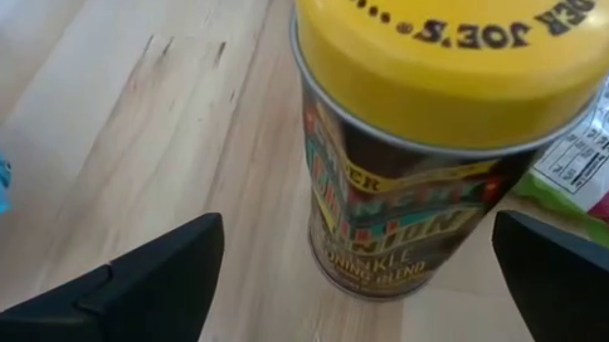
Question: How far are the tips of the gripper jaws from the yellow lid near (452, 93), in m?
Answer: About 0.07 meters.

